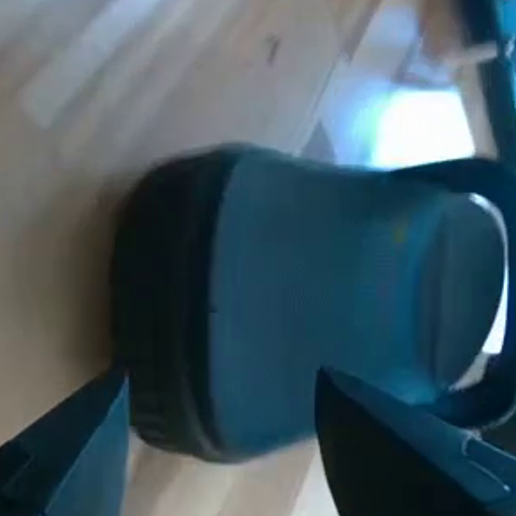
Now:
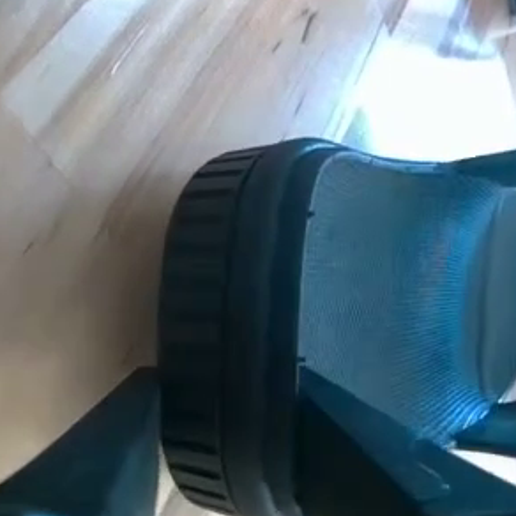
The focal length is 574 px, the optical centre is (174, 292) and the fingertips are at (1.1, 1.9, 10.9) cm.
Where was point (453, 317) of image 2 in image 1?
[400, 308]
